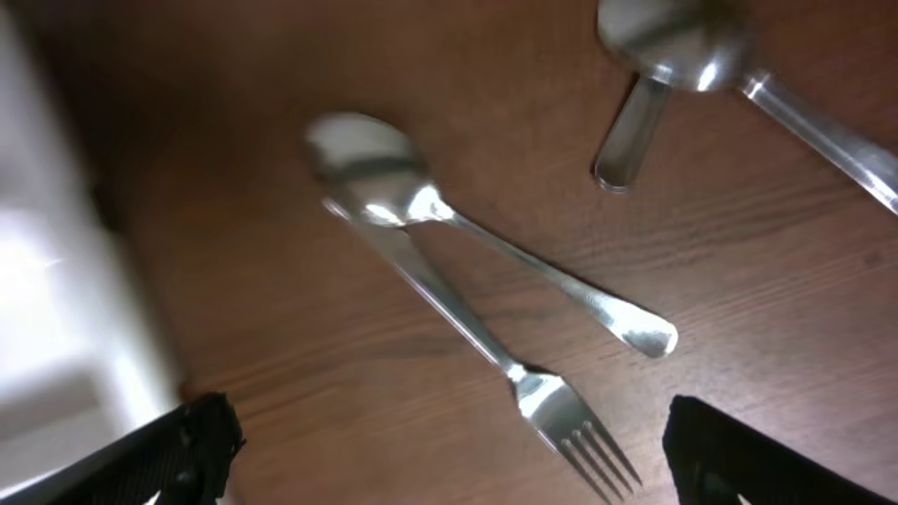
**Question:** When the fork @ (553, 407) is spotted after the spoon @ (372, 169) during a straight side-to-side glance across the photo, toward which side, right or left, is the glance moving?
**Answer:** right

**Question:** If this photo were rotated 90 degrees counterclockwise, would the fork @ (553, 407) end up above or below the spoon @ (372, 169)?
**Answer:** above

